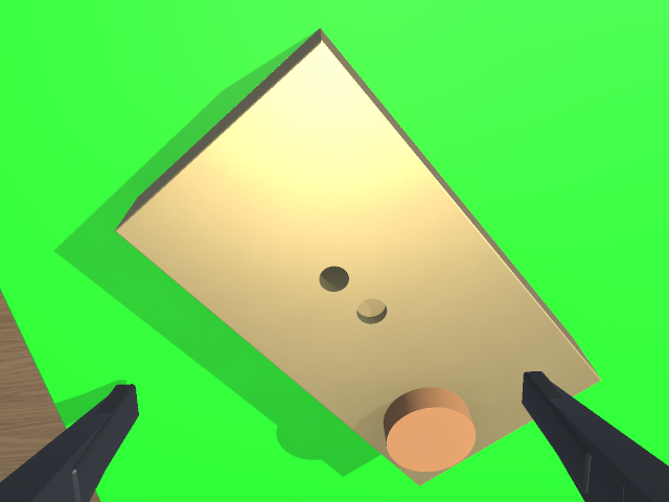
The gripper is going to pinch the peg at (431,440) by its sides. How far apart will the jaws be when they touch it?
1.7 in.
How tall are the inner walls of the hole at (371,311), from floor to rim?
0.2 in.
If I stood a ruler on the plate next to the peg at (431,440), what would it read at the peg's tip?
0.5 in.
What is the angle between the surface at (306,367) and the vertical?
90 degrees.
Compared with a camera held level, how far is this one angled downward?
61 degrees.
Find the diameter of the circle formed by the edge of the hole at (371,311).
0.5 in.
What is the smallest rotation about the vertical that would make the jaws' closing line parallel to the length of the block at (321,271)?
50 degrees.
